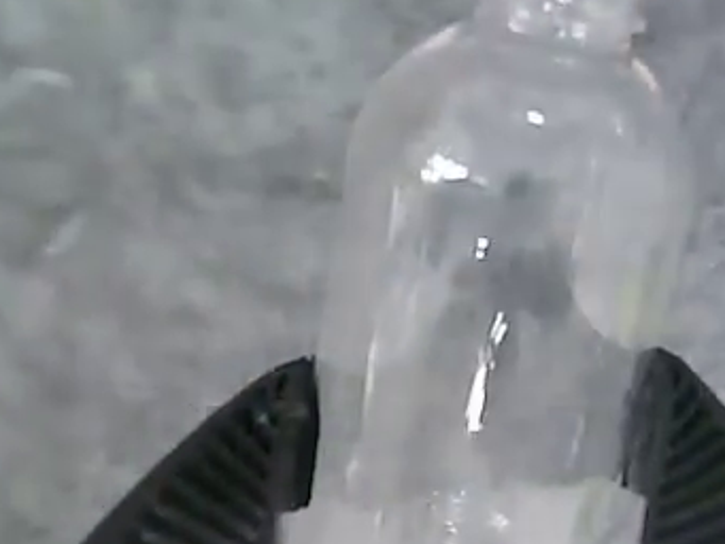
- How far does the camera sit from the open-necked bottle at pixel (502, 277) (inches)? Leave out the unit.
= 5.4
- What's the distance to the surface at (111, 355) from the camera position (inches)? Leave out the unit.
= 5.9
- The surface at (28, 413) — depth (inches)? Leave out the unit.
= 6.0
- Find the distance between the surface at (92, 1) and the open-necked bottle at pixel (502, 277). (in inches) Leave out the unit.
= 2.7
